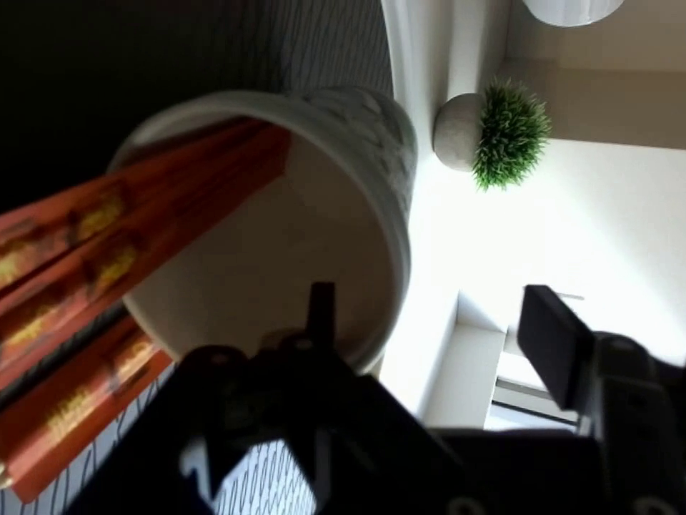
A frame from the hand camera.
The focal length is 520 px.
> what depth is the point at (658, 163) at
76.5 centimetres
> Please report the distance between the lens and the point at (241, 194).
19.2 centimetres
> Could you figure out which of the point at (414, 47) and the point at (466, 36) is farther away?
the point at (466, 36)
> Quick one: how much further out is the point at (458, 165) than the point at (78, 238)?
46.0 centimetres
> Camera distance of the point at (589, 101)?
84.9 centimetres
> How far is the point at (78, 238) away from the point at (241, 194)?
7.1 centimetres
